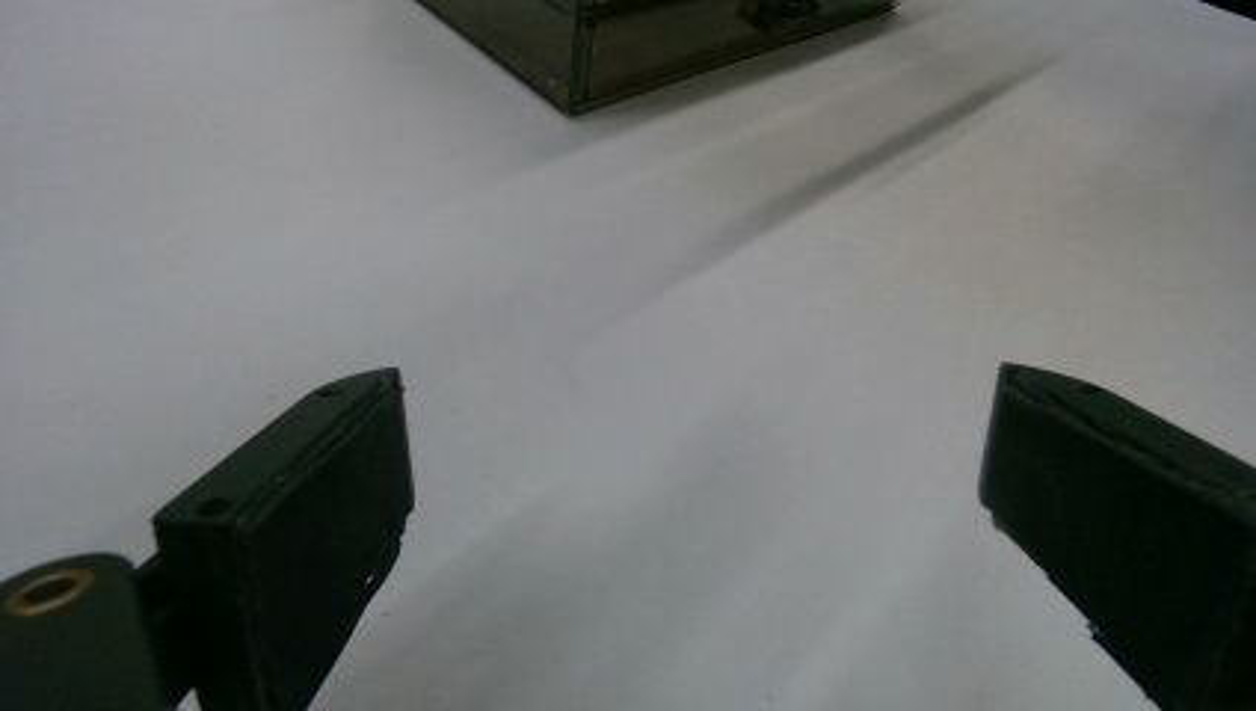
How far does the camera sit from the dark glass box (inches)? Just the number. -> 8.6
